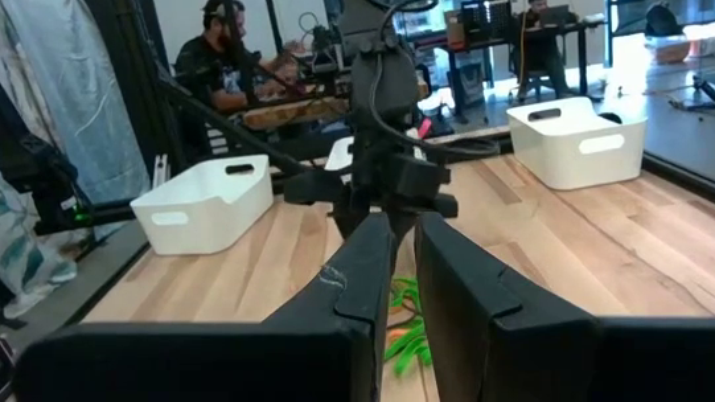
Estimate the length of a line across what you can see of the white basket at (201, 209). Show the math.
Real span ≈ 19.3 cm
Opposite edges: (149, 239), (268, 176)
Span in the image = √((268 − 149)² + (239 − 176)²) = 135 px
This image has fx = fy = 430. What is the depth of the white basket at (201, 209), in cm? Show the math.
Distance = focal length × real span ÷ span in the image = 430 × 19.3 ÷ 135 = 61.5 cm
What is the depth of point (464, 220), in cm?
55.0
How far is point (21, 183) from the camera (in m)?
0.645
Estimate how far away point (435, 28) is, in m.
3.694
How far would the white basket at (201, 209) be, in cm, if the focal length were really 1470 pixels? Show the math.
Distance = focal length × real span ÷ span in the image = 1470 × 19.3 ÷ 135 = 210.2 cm
